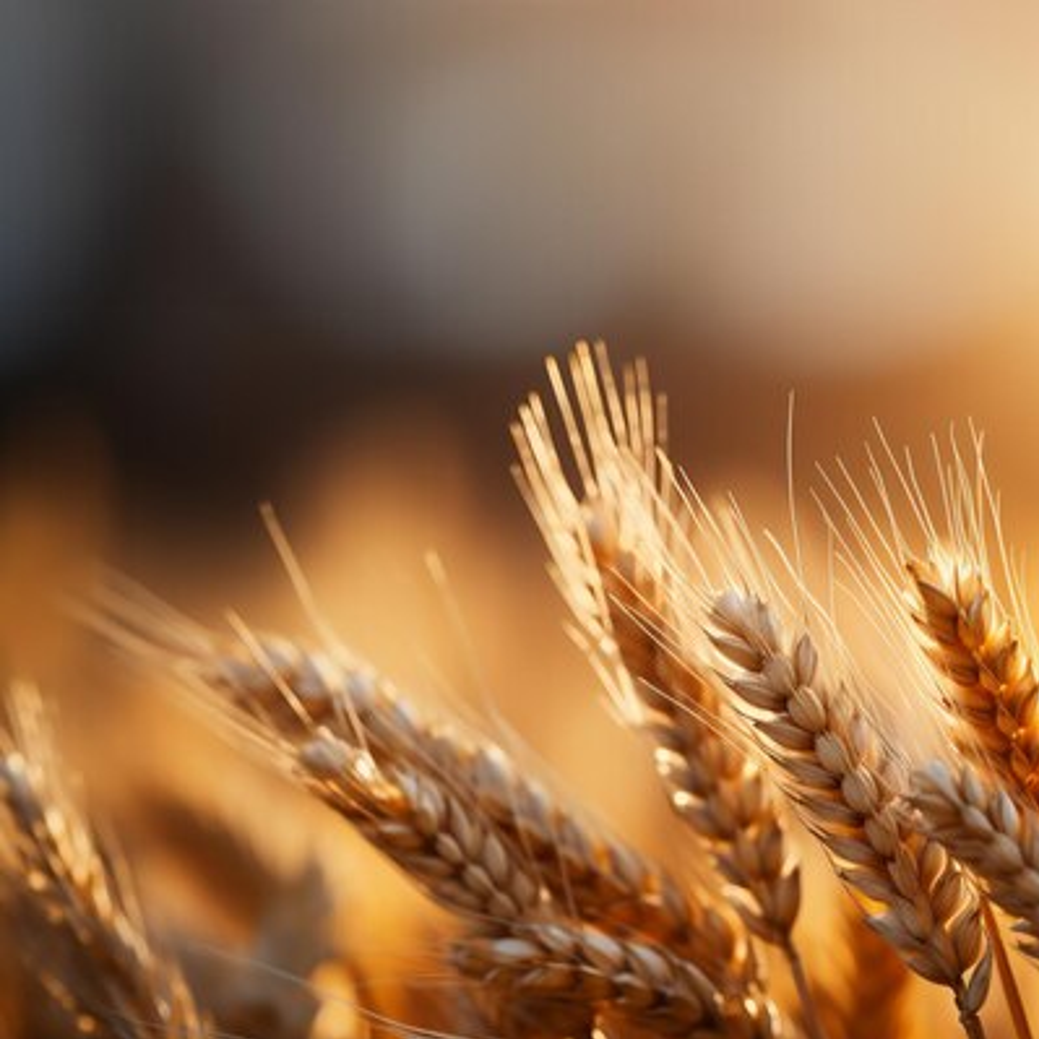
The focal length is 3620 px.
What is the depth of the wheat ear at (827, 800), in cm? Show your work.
Opposite edges: (718, 593), (984, 1004)
Real size: about 8.1 cm
Apparent size = sqrt((984 - 718)^2 + (1004 - 593)^2) = 490 px
Depth = focal length * real size / apparent size = 3620 * 8.1 / 490 = 59.8 cm
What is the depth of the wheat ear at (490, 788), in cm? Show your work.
Opposite edges: (211, 643), (757, 976)
Real size: about 11.5 cm
Apparent size = sqrt((757 - 211)^2 + (976 - 643)^2) = 640 px
Depth = focal length * real size / apparent size = 3620 * 11.5 / 640 = 65.0 cm
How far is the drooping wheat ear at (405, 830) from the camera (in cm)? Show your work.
Opposite edges: (314, 732), (523, 919)
Real size: about 4.9 cm
Apparent size = sqrt((523 - 314)^2 + (919 - 732)^2) = 280 px
Depth = focal length * real size / apparent size = 3620 * 4.9 / 280 = 63.4 cm
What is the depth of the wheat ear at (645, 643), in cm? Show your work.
Opposite edges: (580, 341), (761, 936)
Real size: about 11.2 cm
Apparent size = sqrt((761 - 580)^2 + (936 - 341)^2) = 622 px
Depth = focal length * real size / apparent size = 3620 * 11.2 / 622 = 65.2 cm
